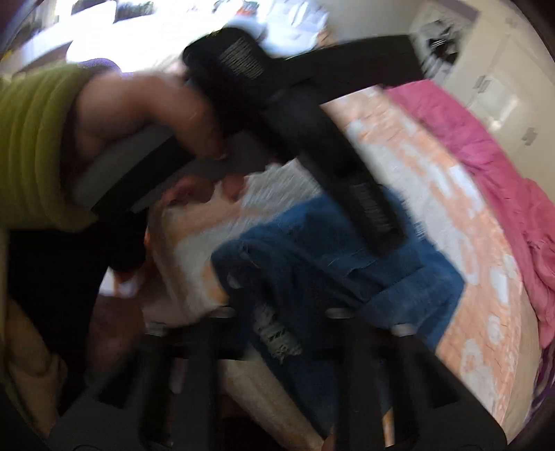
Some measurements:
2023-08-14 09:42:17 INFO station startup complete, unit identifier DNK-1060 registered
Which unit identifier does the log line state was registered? The registered unit identifier is DNK-1060.
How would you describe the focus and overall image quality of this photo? Soft and somewhat blurry
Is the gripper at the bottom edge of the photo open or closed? It appears open
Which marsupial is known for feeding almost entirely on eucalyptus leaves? The koala
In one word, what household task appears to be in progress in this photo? Folding
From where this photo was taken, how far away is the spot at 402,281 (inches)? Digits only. 4.9
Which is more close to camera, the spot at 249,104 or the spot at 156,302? spot at 249,104
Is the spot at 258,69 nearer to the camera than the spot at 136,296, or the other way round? spot at 258,69
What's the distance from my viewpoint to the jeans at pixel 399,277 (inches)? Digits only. 5.0
